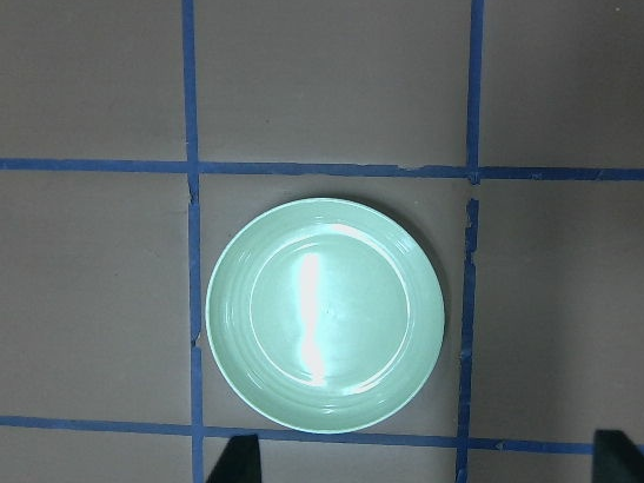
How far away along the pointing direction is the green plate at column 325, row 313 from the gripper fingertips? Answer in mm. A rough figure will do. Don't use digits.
Three hundred twenty-one millimetres.
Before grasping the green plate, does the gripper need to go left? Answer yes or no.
Yes.
